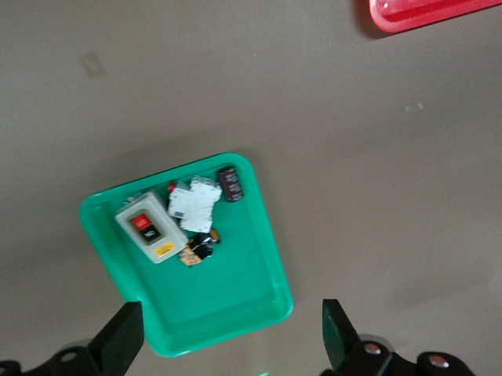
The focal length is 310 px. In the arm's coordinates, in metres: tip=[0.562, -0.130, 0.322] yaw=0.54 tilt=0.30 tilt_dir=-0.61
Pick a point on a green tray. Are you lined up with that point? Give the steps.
Green tray: pixel (208, 303)
Spot straight below the gripper: (219, 160)
Offset right in the picture ≈ -0.036 m
Offset up in the picture ≈ -0.274 m
Picture right, in the arm's axes = (cos(yaw), sin(yaw)) = (cos(0.54), sin(0.54)) = (0.858, 0.514)
Picture up, in the arm's axes = (-sin(yaw), cos(yaw)) = (-0.514, 0.858)
Move = offset right × picture right + offset up × picture up = -0.036 × (0.858, 0.514) + (-0.274) × (-0.514, 0.858) = (0.110, -0.254) m
New position = tip + move = (0.562, -0.130) + (0.110, -0.254) = (0.672, -0.384) m
Distance to move = √(0.110² + (-0.254)²) = 0.277 m
Lined up (within 0.02 m)? 0.277 ≥ 0.02, so no
